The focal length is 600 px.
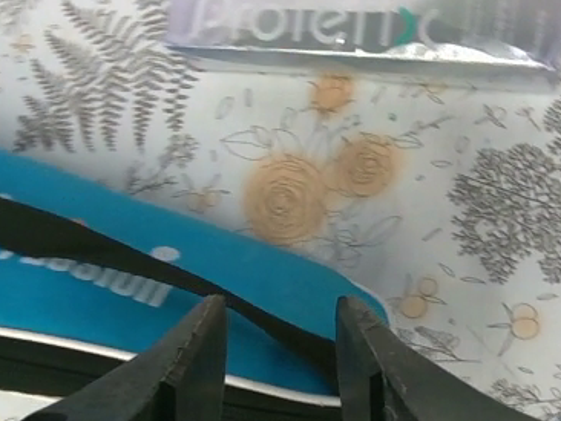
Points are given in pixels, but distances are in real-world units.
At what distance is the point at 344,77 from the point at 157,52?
10.2 centimetres

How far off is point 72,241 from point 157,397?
0.155 meters

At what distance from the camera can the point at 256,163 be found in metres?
0.295

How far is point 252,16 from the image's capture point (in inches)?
10.25

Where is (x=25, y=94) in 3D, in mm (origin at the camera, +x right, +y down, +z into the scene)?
(-144, -66, 342)

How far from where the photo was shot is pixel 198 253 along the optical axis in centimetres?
24.0

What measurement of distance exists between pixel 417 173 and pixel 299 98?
6.8cm

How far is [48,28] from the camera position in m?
0.341

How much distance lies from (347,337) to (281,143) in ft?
0.573

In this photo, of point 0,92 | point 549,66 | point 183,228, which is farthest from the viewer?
point 0,92

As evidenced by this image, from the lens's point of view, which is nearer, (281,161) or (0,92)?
(281,161)

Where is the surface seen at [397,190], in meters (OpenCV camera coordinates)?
(0.053, -0.009, 0.273)

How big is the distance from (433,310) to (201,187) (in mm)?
127

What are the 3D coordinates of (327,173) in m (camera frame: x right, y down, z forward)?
(0.022, -0.017, 0.284)

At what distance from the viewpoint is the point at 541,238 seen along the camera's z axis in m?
0.253

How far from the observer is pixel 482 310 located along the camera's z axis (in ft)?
0.845

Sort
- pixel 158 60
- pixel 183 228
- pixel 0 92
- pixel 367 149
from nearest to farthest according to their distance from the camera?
pixel 183 228 → pixel 367 149 → pixel 158 60 → pixel 0 92

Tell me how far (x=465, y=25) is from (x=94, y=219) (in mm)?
167

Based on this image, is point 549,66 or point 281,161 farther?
point 281,161

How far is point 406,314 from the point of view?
0.876ft

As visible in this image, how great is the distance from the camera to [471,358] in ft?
0.843

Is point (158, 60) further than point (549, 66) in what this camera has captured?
Yes

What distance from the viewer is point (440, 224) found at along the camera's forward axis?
0.266 metres
